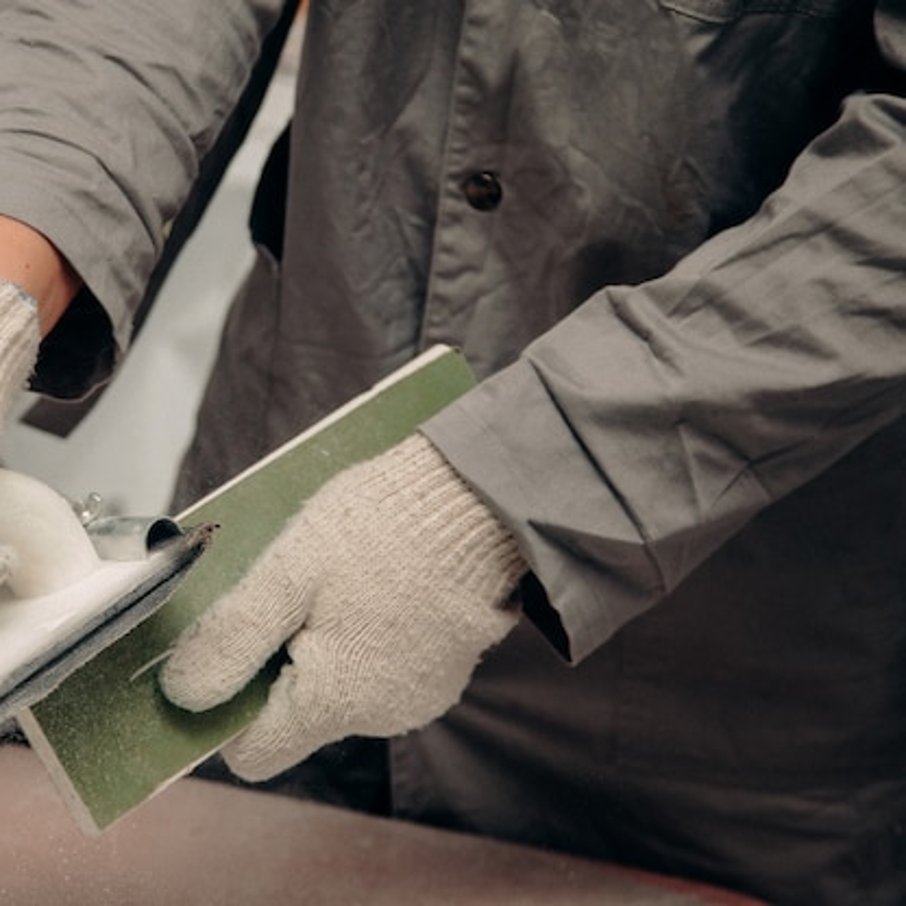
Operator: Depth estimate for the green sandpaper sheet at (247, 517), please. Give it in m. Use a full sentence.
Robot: From the lens, the green sandpaper sheet at (247, 517) is about 0.903 meters away.
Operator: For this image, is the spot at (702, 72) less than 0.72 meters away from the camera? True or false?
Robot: False
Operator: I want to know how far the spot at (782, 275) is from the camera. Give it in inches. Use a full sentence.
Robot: Seen from the camera, the spot at (782, 275) lies at a depth of 33.9 inches.
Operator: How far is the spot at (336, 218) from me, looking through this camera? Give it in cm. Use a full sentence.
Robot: The depth of the spot at (336, 218) is 104.2 centimeters.
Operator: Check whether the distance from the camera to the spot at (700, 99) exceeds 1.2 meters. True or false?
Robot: False
